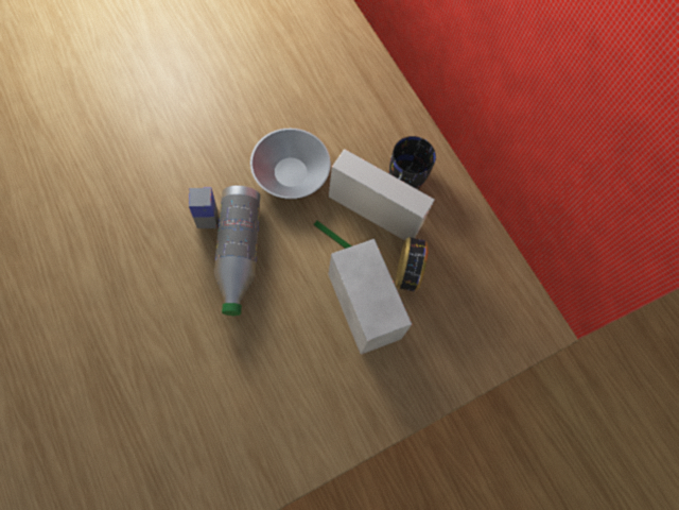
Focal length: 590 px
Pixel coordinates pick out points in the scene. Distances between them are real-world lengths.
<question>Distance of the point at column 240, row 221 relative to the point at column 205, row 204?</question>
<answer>0.060 meters</answer>
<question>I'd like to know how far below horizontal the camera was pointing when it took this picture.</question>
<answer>69 degrees</answer>
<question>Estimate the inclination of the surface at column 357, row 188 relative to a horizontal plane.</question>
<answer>90 degrees</answer>
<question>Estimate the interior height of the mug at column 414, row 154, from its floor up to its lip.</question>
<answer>0.071 meters</answer>
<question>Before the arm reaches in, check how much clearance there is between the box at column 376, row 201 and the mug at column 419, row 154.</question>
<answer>0.007 meters</answer>
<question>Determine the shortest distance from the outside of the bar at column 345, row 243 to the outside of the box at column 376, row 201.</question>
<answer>0.050 meters</answer>
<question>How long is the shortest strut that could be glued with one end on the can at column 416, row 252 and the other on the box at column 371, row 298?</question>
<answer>0.020 meters</answer>
